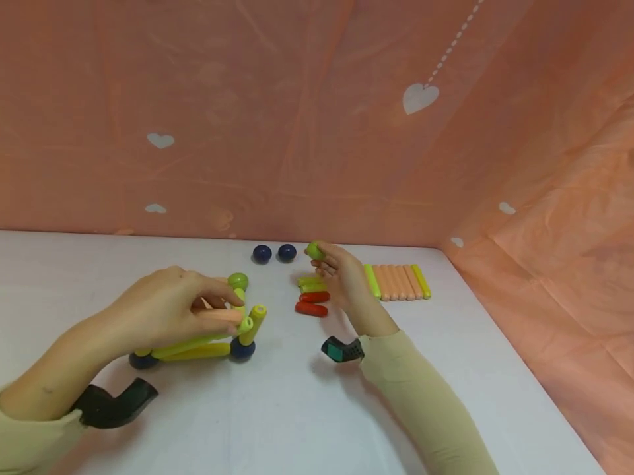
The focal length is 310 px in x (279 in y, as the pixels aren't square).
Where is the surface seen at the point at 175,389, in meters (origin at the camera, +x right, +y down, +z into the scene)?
(-0.172, 0.207, 0.372)

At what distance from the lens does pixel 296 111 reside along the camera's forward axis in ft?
1.28

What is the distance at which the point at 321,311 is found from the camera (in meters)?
0.51

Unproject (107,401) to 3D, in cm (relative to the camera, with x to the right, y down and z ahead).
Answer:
(-17.0, 14.8, 24.5)

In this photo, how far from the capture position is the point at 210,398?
374 mm

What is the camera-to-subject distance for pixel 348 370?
456 mm

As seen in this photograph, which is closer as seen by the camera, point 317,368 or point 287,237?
point 317,368

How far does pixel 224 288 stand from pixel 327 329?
10.15 inches

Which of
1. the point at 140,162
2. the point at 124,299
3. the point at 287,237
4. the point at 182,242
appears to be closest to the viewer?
the point at 124,299

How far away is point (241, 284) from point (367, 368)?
23.0 cm

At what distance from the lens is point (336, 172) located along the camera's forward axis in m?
0.50

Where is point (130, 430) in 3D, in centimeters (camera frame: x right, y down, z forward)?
(-20.1, 23.2, 32.7)

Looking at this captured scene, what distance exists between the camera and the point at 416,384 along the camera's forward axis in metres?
0.37

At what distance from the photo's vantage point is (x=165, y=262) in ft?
1.67

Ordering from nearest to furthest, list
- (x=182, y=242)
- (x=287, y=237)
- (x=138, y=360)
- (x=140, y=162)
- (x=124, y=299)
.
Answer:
(x=124, y=299) → (x=138, y=360) → (x=140, y=162) → (x=182, y=242) → (x=287, y=237)

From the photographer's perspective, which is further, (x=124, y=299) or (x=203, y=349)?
(x=203, y=349)

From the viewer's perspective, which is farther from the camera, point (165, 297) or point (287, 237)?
point (287, 237)

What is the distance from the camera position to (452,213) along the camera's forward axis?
66.6cm

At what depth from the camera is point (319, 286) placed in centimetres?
52.6

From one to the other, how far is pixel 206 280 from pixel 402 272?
0.44 meters

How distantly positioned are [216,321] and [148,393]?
86 mm

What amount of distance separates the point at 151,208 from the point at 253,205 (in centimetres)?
16.1

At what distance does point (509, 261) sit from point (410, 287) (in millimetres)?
200
